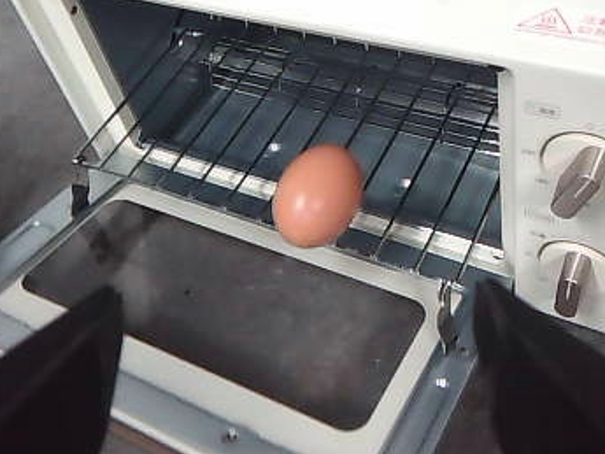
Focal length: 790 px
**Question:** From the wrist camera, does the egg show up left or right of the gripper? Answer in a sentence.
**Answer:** In this image, the egg sits on the gripper's right.

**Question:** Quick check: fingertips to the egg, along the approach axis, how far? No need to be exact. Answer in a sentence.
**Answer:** Counting only the direction the gripper points, the egg is ahead of the jaw tips by 26 cm.

